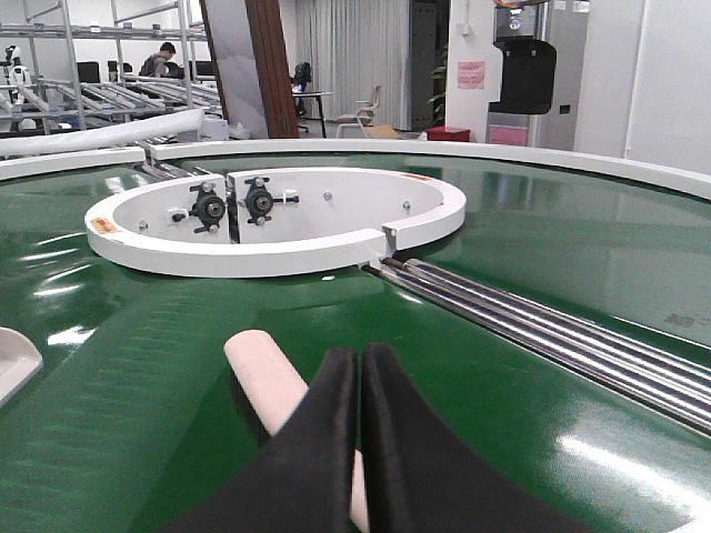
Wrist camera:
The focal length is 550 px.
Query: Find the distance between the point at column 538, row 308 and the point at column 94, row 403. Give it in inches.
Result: About 17.5in.
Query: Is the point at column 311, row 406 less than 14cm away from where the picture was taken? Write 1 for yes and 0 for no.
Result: 1
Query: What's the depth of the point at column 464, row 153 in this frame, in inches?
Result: The camera is 64.3in from the point at column 464, row 153.
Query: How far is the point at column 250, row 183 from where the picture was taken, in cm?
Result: I'd estimate 118.9cm.
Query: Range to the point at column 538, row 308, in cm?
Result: Its depth is about 60.9cm.
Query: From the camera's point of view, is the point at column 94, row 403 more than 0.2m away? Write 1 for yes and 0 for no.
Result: 1
